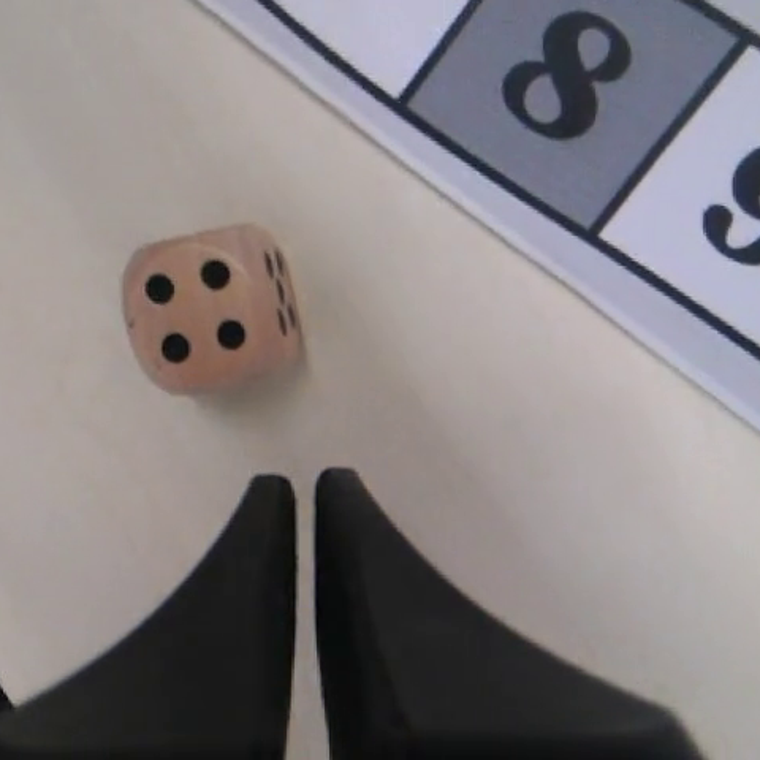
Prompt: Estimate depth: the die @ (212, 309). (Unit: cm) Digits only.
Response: 15.5

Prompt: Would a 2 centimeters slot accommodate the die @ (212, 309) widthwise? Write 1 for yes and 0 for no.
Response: 0

